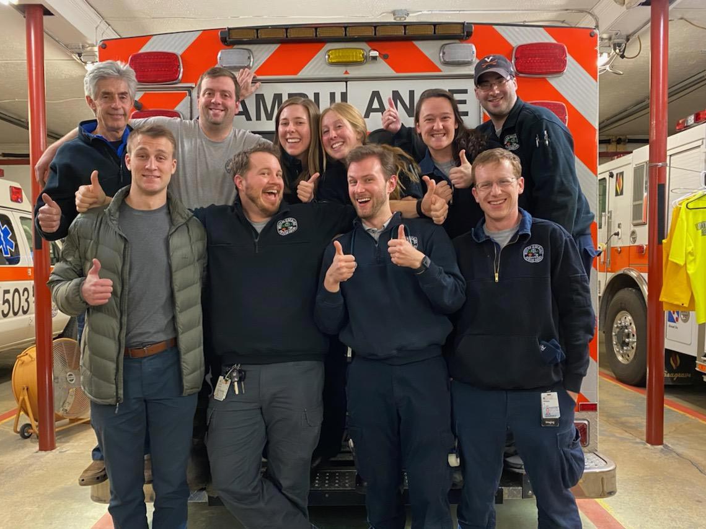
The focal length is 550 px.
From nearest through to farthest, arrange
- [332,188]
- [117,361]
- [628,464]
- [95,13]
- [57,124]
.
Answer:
1. [117,361]
2. [332,188]
3. [628,464]
4. [95,13]
5. [57,124]

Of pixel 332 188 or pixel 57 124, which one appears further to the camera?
pixel 57 124

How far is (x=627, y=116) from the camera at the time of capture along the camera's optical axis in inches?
491

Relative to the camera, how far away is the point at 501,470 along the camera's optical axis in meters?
2.41

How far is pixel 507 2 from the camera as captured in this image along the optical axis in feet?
22.1

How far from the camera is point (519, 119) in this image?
2.75 meters

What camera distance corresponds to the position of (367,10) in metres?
6.89

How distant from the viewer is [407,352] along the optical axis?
2.35m

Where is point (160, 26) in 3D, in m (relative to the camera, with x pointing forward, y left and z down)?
(7.29, 2.57, -3.17)

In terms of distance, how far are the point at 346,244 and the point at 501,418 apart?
101 cm

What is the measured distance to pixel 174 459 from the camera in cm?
241

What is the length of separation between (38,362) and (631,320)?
663 cm

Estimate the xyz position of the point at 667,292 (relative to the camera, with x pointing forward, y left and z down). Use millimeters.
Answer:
(5085, -2875, 258)

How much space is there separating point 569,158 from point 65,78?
919 centimetres

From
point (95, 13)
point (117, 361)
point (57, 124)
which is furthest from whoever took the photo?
point (57, 124)

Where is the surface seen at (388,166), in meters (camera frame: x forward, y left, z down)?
(2.45, -0.16, -0.43)

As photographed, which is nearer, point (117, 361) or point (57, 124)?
point (117, 361)

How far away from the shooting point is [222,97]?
2.74 meters

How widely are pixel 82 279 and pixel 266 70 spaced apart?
62.7 inches

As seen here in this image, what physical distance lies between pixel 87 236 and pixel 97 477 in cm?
118

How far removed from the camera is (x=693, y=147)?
5.70 meters

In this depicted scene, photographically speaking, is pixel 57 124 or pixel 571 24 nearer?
pixel 571 24

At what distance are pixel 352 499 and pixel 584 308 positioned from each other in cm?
146
